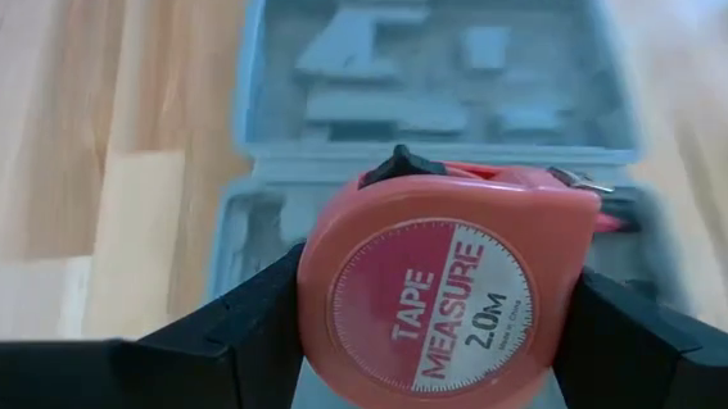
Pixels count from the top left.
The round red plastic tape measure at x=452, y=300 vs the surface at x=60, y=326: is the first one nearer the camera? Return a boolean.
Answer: true
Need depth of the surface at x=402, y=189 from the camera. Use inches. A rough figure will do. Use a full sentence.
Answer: The range from the camera to the surface at x=402, y=189 is 3 in.
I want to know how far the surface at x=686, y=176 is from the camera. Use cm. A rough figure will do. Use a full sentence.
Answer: The surface at x=686, y=176 has a depth from the camera of 23 cm.
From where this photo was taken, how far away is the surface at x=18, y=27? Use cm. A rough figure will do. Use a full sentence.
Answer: Seen from the camera, the surface at x=18, y=27 lies at a depth of 24 cm.
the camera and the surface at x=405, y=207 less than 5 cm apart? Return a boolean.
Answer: false
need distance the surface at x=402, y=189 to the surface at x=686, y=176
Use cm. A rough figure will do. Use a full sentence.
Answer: In the real scene, the surface at x=402, y=189 and the surface at x=686, y=176 are separated by 23 cm, point to point.
